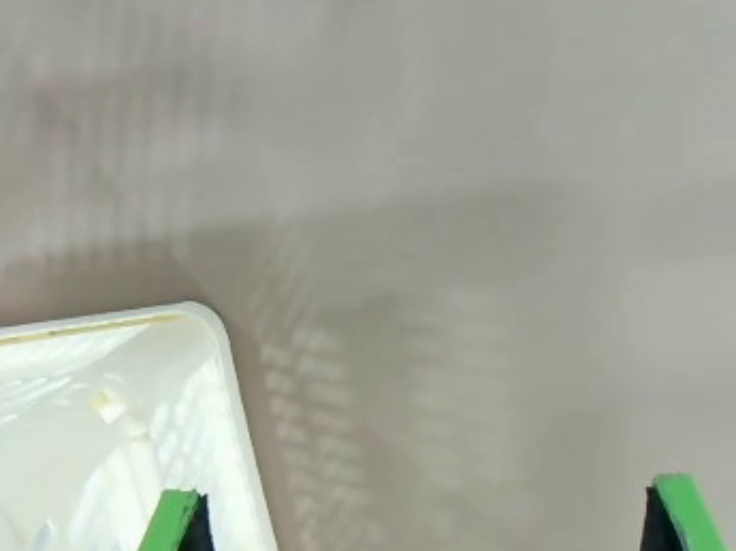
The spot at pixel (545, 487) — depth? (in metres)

0.303 metres

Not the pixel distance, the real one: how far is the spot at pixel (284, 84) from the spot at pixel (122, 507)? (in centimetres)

16.0 centimetres

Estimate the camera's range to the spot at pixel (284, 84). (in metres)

0.282 metres

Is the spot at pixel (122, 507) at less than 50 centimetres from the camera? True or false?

true

